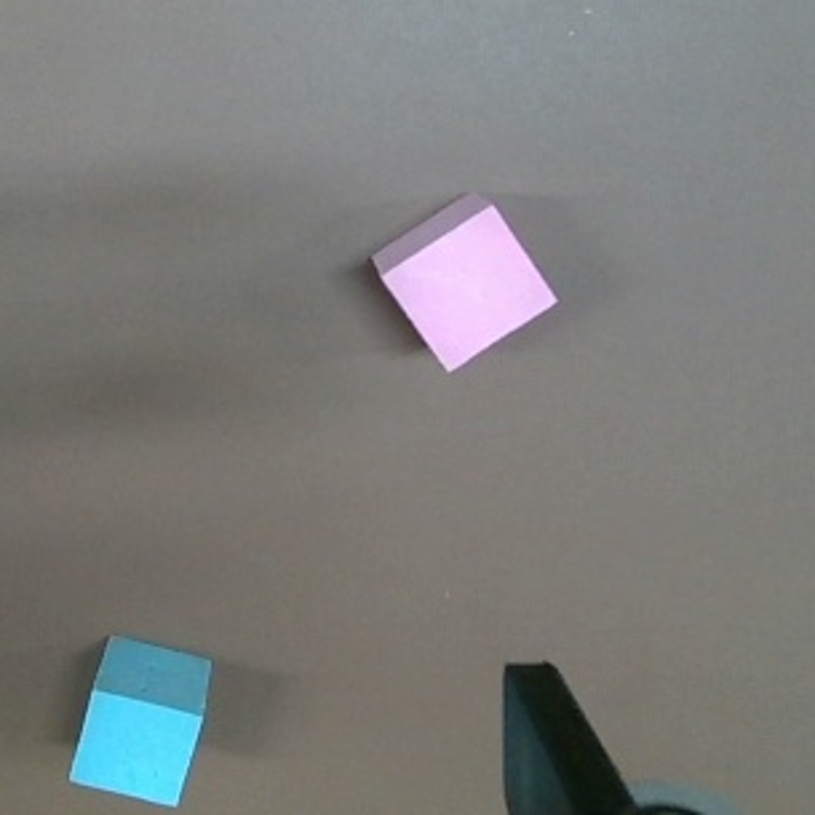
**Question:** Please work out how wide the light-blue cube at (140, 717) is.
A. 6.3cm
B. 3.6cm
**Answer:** A

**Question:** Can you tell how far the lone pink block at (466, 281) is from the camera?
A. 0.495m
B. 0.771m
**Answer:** A

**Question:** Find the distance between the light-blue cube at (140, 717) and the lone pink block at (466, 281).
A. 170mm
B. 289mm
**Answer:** B

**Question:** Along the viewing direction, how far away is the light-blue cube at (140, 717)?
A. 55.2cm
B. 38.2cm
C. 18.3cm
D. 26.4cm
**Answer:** A

